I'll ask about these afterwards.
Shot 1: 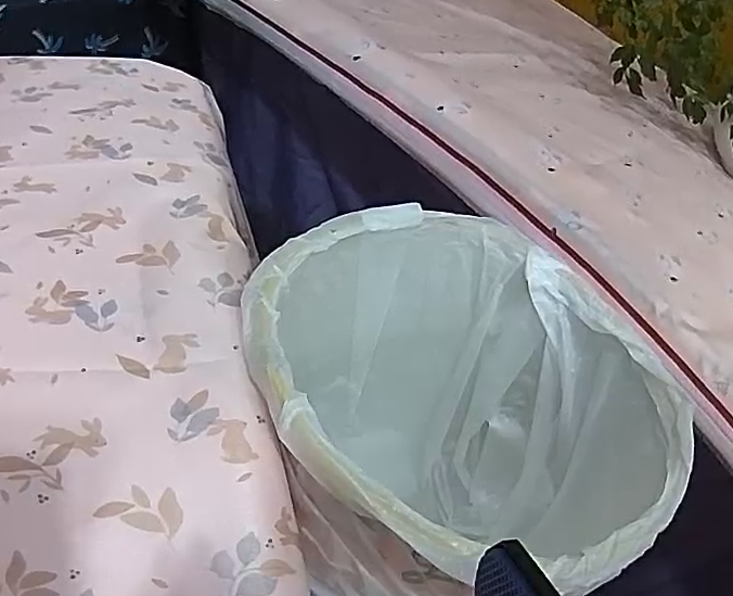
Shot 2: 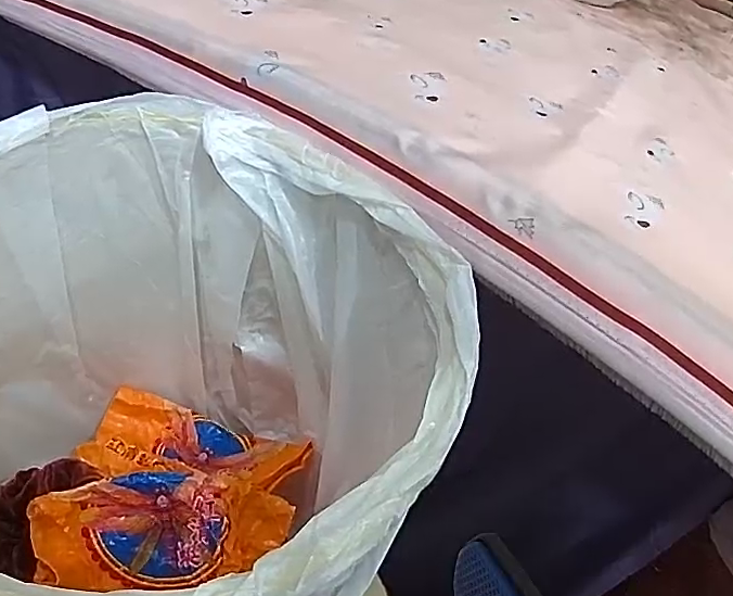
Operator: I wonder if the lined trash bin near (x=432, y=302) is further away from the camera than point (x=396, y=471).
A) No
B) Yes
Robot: B)
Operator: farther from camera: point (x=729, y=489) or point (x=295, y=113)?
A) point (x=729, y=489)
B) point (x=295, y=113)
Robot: A)
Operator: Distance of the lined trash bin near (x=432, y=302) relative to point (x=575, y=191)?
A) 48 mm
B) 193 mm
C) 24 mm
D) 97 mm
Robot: D)
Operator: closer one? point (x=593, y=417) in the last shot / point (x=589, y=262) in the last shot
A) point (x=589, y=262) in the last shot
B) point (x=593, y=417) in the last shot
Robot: A)
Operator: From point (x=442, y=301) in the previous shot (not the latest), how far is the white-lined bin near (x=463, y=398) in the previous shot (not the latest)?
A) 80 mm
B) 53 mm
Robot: A)
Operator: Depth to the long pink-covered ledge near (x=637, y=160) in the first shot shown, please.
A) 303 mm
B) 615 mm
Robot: B)
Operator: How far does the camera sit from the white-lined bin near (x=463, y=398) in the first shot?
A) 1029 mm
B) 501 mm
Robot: B)
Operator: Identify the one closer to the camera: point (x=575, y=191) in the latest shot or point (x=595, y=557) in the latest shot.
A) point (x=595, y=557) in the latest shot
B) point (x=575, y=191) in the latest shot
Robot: B)
